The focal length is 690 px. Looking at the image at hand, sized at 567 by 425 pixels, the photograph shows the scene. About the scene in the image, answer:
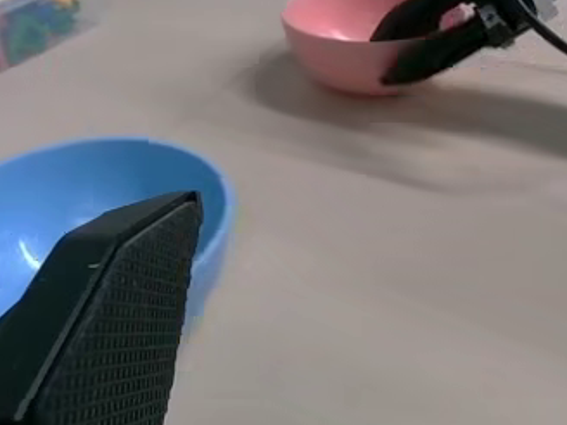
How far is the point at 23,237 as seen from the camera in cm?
35.7

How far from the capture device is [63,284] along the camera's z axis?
7.3 cm

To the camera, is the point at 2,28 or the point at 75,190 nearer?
the point at 75,190

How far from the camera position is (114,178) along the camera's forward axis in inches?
14.37

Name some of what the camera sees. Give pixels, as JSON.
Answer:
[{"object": "pink bowl", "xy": [336, 21]}]

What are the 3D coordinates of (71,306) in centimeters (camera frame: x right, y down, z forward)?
(-2.0, 0.9, 6.9)

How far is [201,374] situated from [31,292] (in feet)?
0.75

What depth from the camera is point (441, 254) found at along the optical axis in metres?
0.34

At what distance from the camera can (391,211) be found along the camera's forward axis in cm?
37.2

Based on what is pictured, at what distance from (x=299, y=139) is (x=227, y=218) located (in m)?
0.17

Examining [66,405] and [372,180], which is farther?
[372,180]

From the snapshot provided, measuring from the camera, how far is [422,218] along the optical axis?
36.6 centimetres

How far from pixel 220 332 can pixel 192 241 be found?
0.697ft

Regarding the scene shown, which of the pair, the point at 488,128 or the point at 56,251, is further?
the point at 488,128

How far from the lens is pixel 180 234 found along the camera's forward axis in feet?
0.32

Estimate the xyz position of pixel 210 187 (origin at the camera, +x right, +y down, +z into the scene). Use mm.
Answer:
(-32, -12, 315)

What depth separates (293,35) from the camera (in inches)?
17.67

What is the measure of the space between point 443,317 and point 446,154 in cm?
13.8
